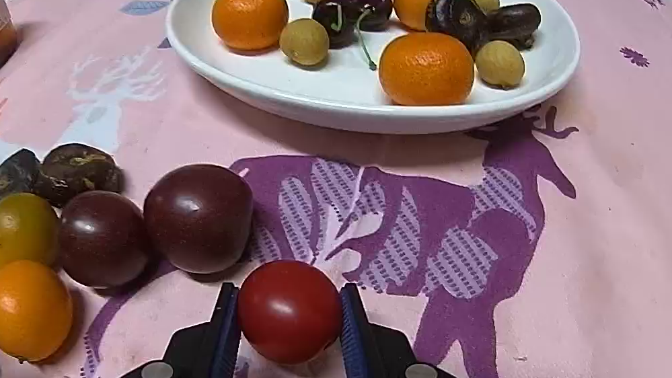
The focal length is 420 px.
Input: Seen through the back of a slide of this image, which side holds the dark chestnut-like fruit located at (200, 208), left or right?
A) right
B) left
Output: A
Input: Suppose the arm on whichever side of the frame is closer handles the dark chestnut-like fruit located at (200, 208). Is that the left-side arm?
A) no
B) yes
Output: B
